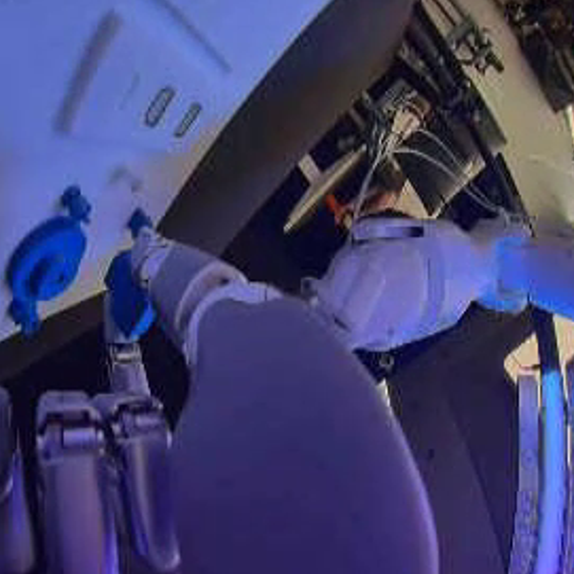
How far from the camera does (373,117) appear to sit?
4.083ft

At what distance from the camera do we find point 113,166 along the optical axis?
0.16m

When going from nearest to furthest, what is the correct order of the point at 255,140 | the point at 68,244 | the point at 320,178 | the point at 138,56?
the point at 138,56
the point at 68,244
the point at 255,140
the point at 320,178

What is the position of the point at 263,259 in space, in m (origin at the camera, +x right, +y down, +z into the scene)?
(-0.159, -0.154, 2.033)

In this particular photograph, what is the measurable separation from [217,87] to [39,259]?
15.8cm

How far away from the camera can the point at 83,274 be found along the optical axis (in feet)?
0.72

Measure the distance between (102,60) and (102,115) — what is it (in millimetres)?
29

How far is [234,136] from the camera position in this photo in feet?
0.97

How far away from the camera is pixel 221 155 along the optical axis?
307 mm

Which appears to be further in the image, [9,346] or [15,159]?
[9,346]

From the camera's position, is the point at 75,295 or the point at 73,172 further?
the point at 75,295

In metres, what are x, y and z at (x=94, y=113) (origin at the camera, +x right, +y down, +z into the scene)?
(-0.087, -0.075, 0.113)

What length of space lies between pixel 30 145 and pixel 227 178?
292 mm

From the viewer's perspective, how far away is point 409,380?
8.537ft

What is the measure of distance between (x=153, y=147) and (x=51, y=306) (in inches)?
6.08

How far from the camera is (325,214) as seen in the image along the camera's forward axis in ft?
7.74

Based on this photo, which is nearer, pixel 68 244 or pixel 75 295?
pixel 68 244

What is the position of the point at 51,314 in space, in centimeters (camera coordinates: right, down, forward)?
(-22.2, 1.2, 21.2)

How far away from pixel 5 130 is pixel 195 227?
34.1 cm

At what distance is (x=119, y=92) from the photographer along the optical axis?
0.390 feet

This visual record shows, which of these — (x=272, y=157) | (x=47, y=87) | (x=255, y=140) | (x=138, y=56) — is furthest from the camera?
(x=272, y=157)

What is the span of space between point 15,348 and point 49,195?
0.16 meters

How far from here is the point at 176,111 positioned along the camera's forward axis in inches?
6.73
